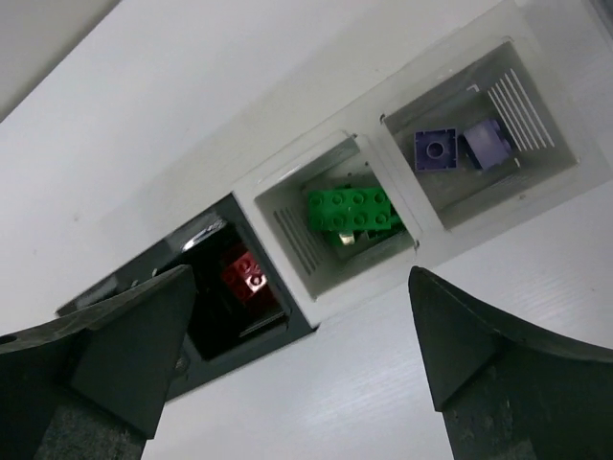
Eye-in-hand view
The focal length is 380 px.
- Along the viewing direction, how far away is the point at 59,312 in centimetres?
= 29.6
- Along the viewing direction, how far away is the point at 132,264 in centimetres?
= 27.1
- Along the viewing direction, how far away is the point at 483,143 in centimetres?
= 27.0
